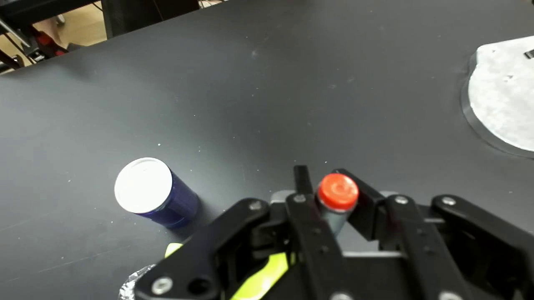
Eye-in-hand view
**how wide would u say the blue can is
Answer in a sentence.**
That'd be about 48 mm.

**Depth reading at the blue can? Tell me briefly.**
Depth: 270 mm.

